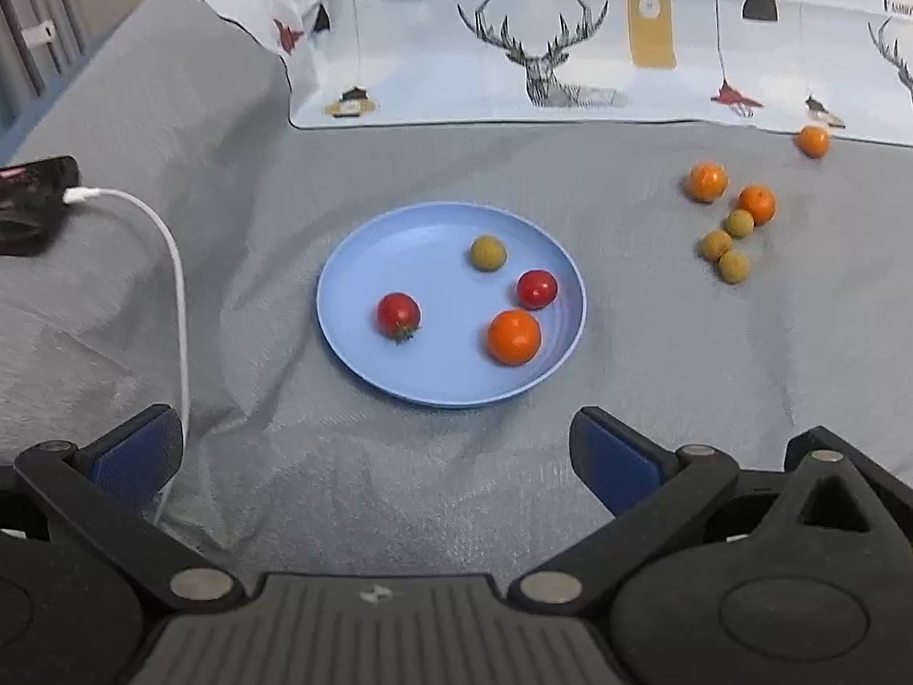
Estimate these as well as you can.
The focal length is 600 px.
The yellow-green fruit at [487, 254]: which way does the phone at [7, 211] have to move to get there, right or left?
right

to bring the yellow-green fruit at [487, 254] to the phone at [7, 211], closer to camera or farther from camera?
closer

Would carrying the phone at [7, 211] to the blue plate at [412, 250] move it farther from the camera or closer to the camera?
farther

